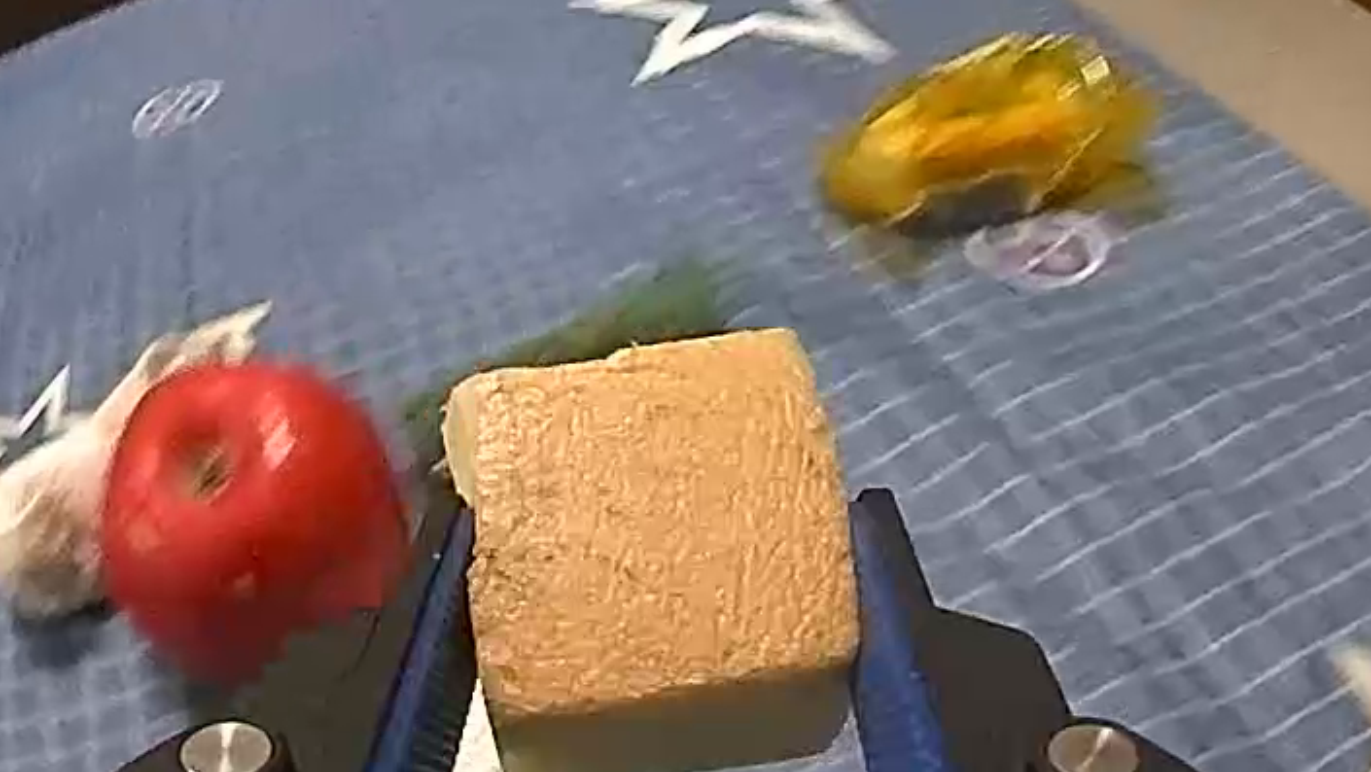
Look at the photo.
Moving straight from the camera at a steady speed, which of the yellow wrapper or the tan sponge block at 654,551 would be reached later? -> the yellow wrapper
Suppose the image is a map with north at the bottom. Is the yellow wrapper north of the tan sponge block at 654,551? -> no
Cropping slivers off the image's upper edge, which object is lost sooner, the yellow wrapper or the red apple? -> the yellow wrapper
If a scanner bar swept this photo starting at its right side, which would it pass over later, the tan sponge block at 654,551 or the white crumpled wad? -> the white crumpled wad
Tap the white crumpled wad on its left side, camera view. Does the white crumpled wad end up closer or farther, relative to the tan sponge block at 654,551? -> closer
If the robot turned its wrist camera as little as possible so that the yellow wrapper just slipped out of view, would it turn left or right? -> left
